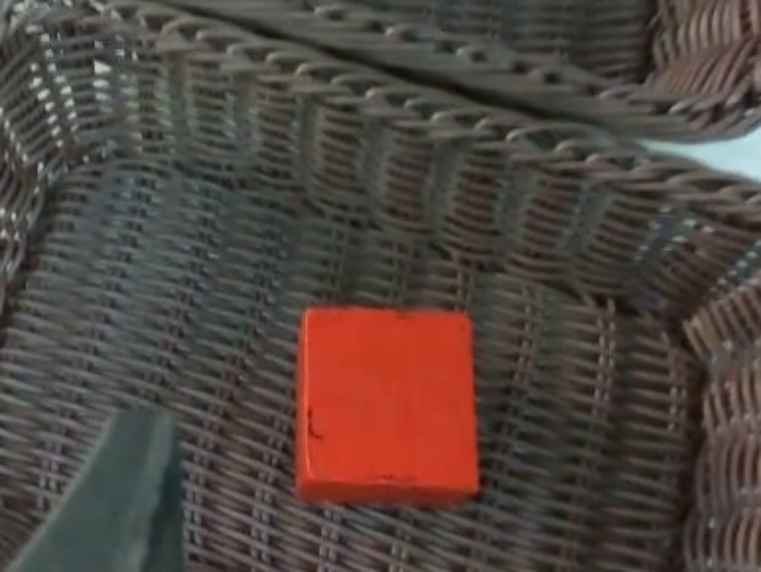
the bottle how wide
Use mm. I can't find the bottle in this picture.
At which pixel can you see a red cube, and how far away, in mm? <389, 403>, 341 mm
